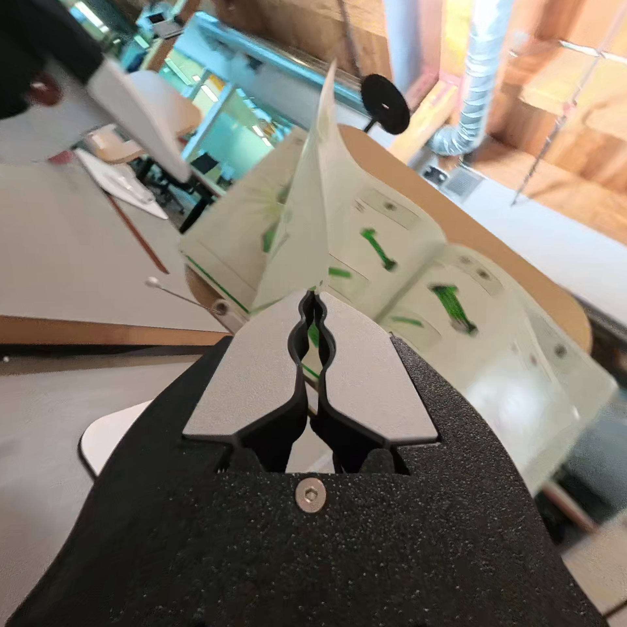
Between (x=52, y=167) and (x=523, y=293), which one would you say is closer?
(x=523, y=293)

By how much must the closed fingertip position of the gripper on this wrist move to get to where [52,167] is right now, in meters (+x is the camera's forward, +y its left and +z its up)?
(0.358, 0.498, 0.269)

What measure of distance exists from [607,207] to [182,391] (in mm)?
4344

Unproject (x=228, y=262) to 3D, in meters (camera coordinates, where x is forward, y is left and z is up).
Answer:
(0.238, 0.077, 0.046)

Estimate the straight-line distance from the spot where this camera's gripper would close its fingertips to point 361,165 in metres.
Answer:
0.183

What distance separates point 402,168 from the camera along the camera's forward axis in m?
0.259

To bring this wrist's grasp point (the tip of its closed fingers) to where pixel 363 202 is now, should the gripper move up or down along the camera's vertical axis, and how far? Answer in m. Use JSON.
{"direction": "up", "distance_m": 0.092}

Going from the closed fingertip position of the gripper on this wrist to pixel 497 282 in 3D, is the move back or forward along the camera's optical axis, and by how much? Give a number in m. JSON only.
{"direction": "forward", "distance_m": 0.073}

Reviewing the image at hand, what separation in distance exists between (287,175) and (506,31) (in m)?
2.431

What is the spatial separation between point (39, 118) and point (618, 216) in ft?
14.272

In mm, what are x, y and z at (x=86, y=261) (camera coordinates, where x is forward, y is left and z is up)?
(349, 301, 69)

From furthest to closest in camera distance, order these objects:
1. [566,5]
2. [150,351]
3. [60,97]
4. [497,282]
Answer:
[566,5], [150,351], [497,282], [60,97]

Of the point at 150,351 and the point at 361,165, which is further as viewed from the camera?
the point at 150,351

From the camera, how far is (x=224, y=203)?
0.257 meters

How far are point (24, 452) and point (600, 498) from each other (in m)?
4.424

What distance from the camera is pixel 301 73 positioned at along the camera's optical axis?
368.6cm

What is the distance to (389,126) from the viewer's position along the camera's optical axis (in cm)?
175.0

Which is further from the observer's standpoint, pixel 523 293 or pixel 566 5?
pixel 566 5

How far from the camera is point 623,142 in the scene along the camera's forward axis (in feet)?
7.753

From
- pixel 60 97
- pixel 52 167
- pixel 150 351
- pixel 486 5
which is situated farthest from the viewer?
pixel 486 5

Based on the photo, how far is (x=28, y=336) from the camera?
0.787 ft

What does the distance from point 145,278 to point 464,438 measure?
472 mm

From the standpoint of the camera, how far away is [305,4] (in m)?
3.304

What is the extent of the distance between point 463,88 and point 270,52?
331.4 cm

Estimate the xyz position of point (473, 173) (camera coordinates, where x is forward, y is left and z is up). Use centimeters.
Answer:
(341.2, -207.8, 181.5)

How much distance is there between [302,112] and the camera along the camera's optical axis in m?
4.525

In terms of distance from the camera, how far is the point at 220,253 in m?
0.242
